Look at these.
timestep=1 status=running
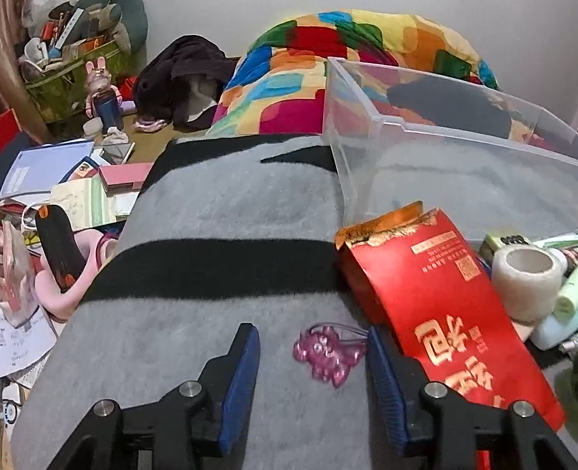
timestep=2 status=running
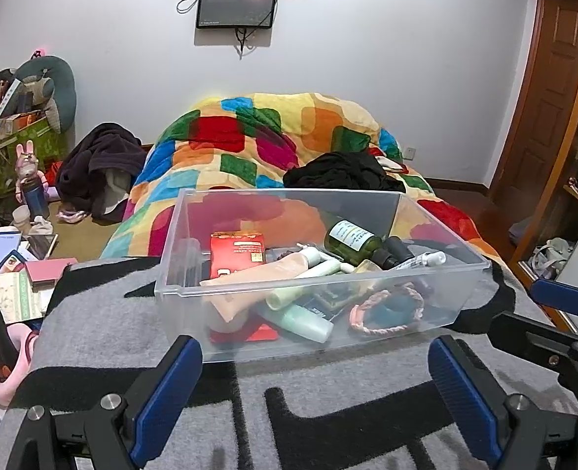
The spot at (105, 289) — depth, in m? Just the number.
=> 0.255
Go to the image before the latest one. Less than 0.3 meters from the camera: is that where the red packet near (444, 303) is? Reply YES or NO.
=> YES
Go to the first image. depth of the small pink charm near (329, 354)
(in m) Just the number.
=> 0.118
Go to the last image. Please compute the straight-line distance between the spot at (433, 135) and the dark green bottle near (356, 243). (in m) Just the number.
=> 2.034
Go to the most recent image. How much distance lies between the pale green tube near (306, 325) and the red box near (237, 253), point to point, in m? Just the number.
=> 0.116
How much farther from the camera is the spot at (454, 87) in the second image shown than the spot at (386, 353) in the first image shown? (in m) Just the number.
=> 1.621
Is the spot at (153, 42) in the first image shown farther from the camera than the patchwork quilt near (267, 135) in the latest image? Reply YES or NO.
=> YES
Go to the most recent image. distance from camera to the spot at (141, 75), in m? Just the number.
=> 1.385
